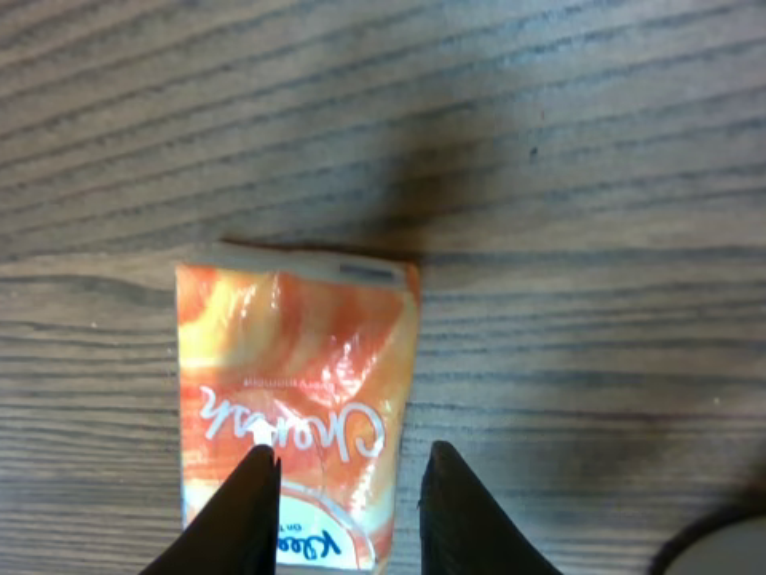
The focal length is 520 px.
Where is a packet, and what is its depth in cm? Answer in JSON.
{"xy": [296, 318], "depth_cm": 10.8}
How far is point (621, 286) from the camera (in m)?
0.119
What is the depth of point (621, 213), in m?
0.114
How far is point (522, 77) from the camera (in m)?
0.110
